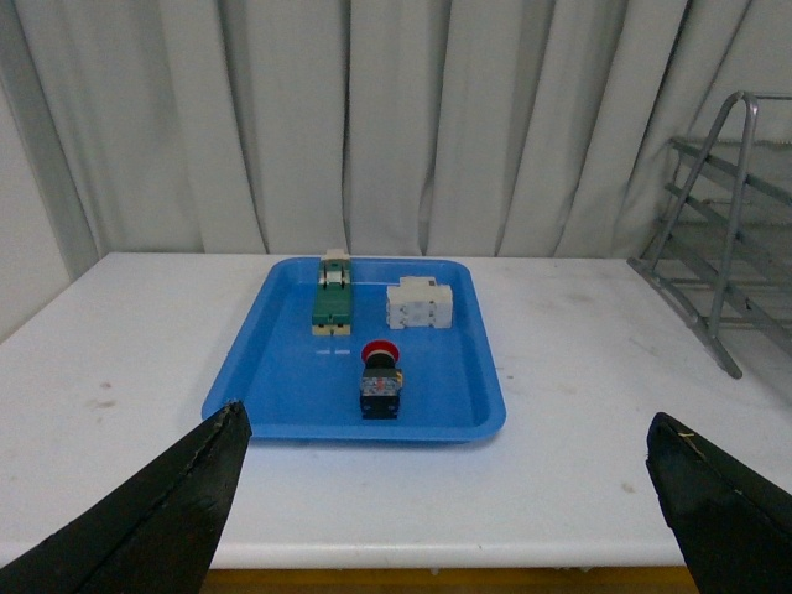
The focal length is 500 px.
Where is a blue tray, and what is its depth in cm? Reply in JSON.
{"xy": [295, 378], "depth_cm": 52.1}
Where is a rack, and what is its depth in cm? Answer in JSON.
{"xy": [730, 223], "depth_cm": 52.0}
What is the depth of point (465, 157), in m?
0.67
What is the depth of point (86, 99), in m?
0.63
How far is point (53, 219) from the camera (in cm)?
66.4
